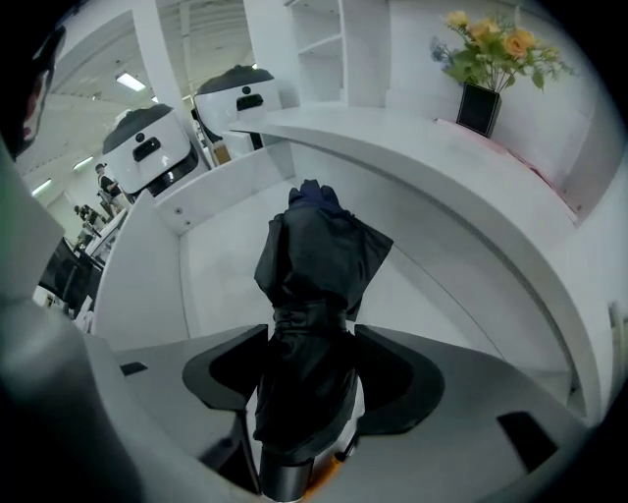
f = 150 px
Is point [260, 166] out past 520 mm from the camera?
No
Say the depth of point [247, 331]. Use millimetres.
About 83 mm
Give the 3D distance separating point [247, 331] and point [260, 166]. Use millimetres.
About 292 mm
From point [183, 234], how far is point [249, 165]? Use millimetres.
About 204 mm
